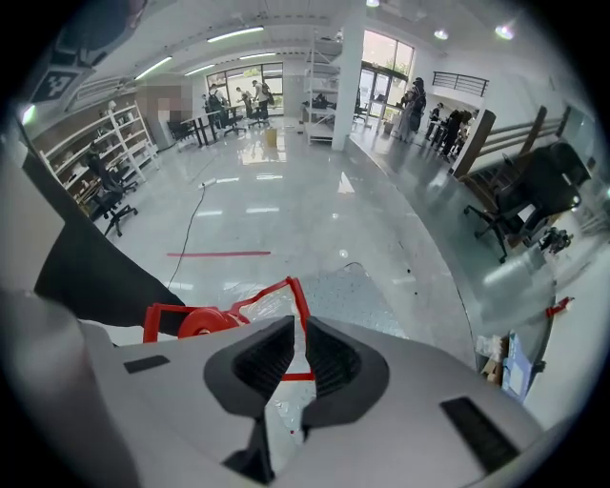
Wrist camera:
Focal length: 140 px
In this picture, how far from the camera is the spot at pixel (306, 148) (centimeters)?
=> The spot at pixel (306, 148) sits about 226.2 centimeters away.
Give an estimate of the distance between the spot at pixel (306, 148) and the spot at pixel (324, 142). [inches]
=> It's about 19.4 inches.
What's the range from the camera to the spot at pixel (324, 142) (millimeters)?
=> It's 2438 millimeters away.
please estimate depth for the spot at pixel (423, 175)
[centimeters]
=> Somewhere near 136.5 centimeters.
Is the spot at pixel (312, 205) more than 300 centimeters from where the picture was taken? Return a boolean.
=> false
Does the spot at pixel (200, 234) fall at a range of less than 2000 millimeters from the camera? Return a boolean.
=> true
